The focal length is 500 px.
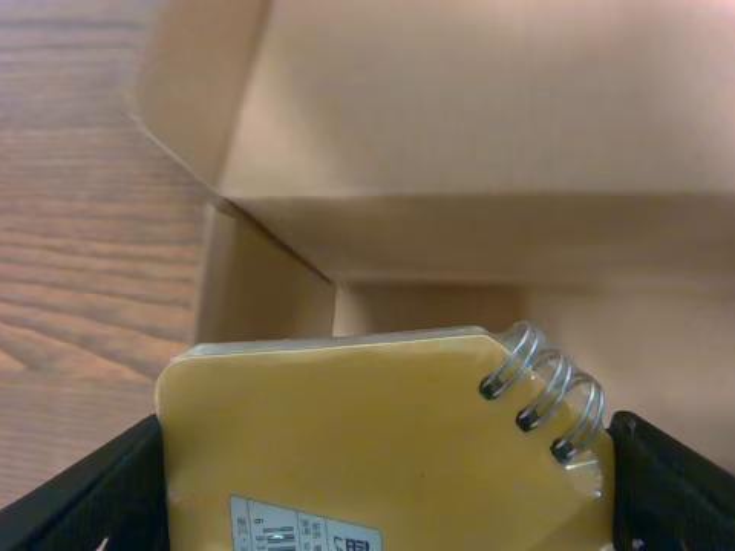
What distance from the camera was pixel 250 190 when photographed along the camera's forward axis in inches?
5.54

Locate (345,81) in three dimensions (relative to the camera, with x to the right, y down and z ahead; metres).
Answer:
(-0.006, -0.057, 0.146)

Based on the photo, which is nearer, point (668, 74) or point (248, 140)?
point (668, 74)

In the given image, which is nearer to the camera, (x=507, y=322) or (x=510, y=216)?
(x=510, y=216)

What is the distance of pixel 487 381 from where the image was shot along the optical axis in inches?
3.04

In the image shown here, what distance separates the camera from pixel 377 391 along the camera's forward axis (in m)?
0.080

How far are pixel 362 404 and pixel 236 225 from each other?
0.083 metres

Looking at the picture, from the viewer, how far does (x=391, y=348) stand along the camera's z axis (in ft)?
0.260

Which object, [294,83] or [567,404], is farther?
[294,83]

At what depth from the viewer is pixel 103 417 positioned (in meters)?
0.249

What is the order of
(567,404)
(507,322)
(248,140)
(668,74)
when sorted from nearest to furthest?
(567,404), (668,74), (248,140), (507,322)

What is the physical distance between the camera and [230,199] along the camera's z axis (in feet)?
0.469

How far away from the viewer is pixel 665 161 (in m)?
0.113

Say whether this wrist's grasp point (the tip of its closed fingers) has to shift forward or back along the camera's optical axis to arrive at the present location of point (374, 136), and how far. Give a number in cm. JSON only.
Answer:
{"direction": "forward", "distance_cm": 4.2}

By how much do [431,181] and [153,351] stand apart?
0.184m

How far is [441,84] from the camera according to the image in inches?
5.39

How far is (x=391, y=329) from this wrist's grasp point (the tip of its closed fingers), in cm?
12.6

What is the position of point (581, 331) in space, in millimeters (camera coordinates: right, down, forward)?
(88, 23, 202)

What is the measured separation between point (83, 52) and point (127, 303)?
0.172 meters

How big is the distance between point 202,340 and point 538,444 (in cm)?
9.2

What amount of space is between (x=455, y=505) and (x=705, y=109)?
108 millimetres

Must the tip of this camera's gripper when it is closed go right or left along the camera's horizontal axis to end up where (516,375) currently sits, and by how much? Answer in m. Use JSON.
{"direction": "right", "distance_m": 0.020}

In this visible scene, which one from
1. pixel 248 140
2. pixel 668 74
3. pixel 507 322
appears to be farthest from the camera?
pixel 507 322

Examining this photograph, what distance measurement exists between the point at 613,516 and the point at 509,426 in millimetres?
23

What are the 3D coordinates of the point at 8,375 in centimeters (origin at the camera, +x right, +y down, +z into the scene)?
(-19.0, 5.3, 26.8)

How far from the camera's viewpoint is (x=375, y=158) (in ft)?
0.440

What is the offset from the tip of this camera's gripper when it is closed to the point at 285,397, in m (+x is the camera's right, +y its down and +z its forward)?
(-0.017, -0.015, -0.014)
